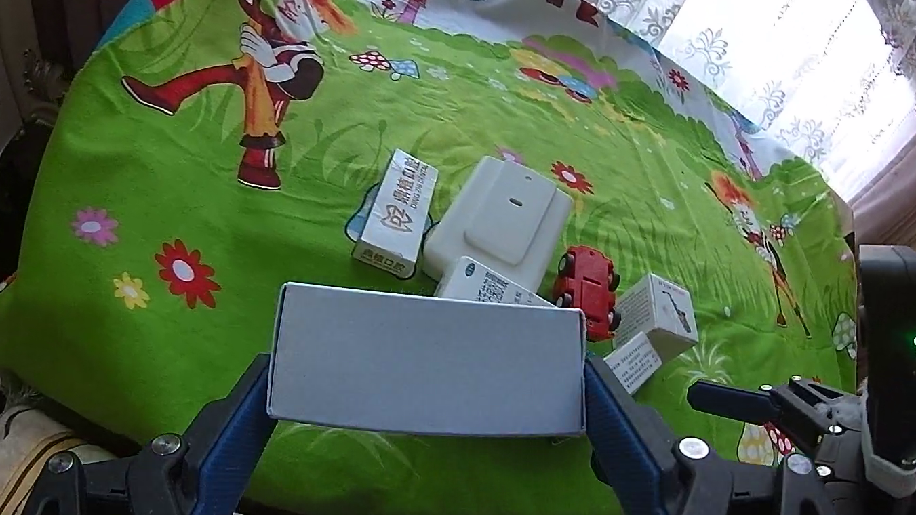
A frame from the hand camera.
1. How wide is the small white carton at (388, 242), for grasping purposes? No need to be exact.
About 29 mm, judging by the image.
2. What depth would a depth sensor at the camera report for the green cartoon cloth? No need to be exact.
Estimated at 229 mm.
